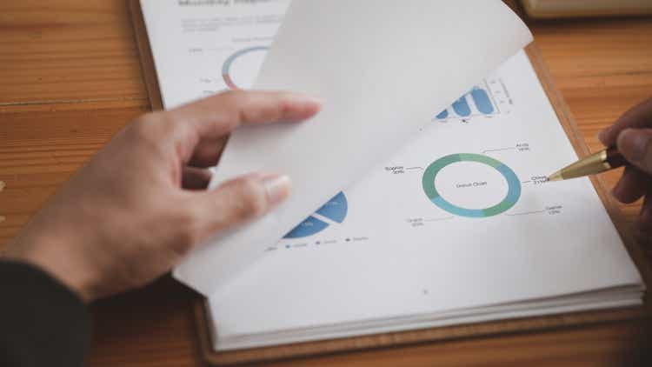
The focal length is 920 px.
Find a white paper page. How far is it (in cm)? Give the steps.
Position in the image: (439, 236)
Edge pixels: (213, 316), (585, 180)
Apparent size = sqrt((585 - 213)^2 + (316 - 180)^2) = 396 px
Actual size ≈ 19.8 cm
Distance from the camera = focal length * actual size / apparent size = 920 * 19.8 / 396 = 46.0 cm
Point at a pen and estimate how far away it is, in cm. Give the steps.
Position in the image: (591, 164)
Edge pixels: (548, 178), (622, 156)
Apparent size = sqrt((622 - 548)^2 + (178 - 156)^2) = 77 px
Actual size ≈ 4.0 cm
Distance from the camera = focal length * actual size / apparent size = 920 * 4.0 / 77 = 47.8 cm
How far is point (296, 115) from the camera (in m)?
0.44
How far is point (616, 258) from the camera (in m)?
0.46
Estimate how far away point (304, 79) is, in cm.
45.2
